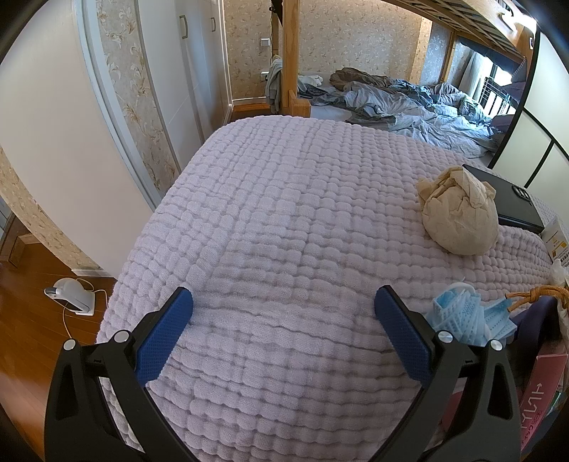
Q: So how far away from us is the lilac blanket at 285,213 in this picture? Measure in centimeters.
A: The depth is 15.4 centimeters.
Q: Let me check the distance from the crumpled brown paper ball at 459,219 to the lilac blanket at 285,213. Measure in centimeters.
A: Just about 12.1 centimeters.
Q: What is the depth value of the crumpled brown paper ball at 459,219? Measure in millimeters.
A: 107 millimeters.
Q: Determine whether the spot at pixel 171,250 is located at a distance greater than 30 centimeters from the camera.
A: No
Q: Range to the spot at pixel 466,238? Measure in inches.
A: About 4.2 inches.
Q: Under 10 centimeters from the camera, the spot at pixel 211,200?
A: No
